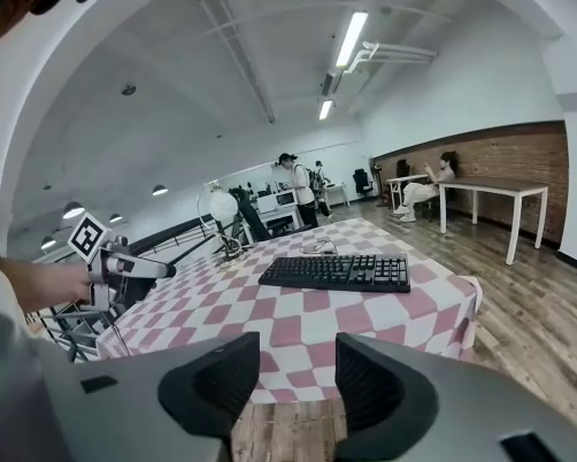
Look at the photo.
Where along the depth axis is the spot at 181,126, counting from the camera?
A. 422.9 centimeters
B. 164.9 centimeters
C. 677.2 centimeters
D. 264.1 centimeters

A. 422.9 centimeters

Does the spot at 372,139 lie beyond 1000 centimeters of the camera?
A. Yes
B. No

B. No

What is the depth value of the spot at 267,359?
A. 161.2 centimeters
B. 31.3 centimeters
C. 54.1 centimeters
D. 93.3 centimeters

B. 31.3 centimeters

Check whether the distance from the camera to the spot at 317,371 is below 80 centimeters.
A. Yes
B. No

A. Yes

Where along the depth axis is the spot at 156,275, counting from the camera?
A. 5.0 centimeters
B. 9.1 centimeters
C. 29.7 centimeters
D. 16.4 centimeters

C. 29.7 centimeters

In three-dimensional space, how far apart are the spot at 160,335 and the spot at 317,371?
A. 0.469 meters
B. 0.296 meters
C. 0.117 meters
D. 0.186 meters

A. 0.469 meters

